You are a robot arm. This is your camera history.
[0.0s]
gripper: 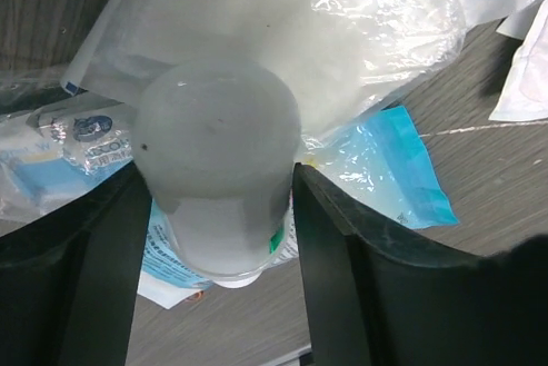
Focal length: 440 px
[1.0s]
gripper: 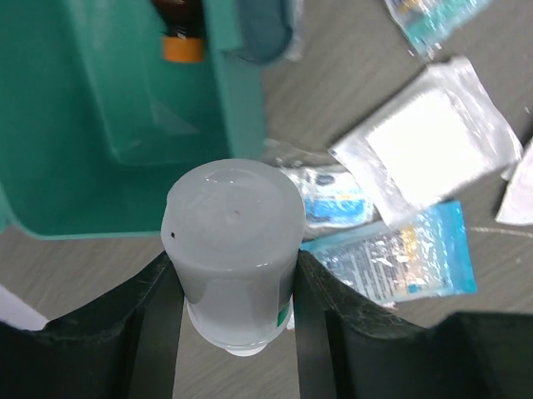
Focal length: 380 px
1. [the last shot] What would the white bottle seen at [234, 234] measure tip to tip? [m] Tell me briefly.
Around 0.072 m long.
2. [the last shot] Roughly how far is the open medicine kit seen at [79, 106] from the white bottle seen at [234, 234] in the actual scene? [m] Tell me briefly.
Looks like 0.251 m.
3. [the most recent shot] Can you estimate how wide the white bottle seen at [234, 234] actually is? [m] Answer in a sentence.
It measures about 0.042 m.
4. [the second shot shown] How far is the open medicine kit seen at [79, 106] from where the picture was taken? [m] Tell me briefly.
About 0.307 m.
